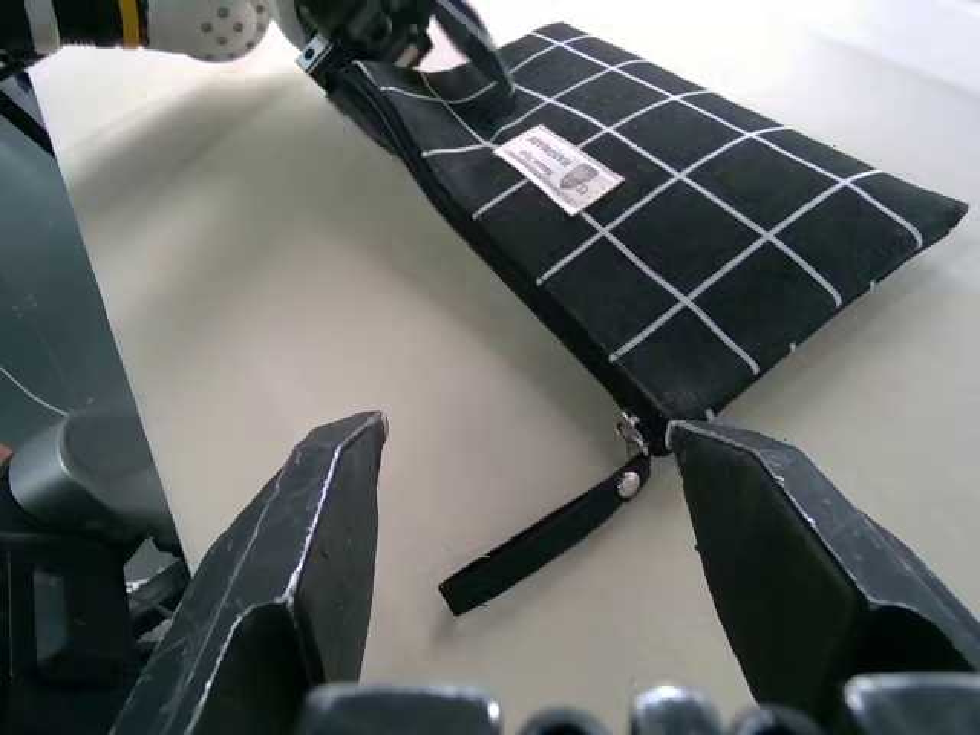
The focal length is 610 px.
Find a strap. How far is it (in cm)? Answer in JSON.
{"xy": [536, 536], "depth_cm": 16.8}
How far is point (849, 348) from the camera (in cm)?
17.9
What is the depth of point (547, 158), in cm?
23.1
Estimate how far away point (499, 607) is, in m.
0.16
